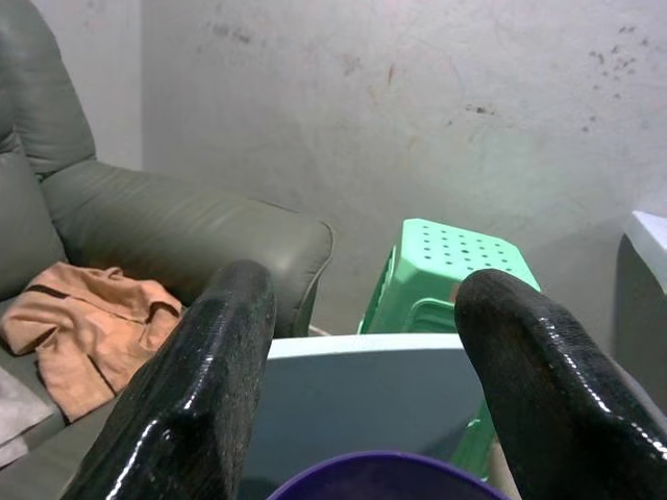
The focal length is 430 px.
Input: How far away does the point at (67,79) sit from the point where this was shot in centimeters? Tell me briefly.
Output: Roughly 91.2 cm from the viewpoint.
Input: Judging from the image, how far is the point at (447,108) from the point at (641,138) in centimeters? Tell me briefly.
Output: Approximately 39.8 cm.
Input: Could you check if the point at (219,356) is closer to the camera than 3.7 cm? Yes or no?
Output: no
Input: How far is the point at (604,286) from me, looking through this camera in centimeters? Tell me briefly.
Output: Roughly 95.9 cm from the viewpoint.
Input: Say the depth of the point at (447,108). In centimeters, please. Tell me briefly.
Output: I'd say 97.9 cm.
